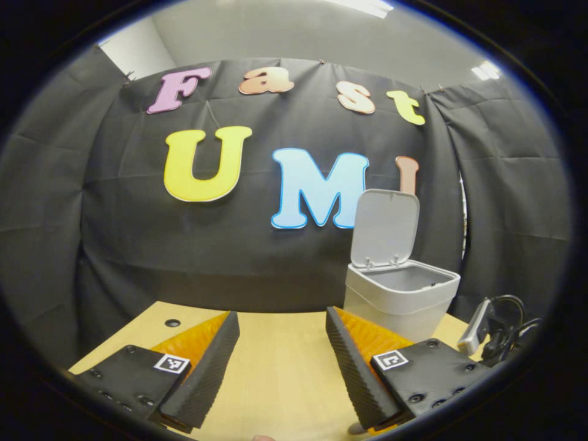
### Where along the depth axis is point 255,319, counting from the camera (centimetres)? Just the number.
61.3

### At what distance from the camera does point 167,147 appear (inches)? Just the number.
24.6

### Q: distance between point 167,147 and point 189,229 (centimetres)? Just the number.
40.2

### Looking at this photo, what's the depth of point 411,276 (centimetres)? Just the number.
44.7

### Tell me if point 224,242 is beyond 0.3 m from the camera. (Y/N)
Y

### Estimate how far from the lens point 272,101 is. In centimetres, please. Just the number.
70.4

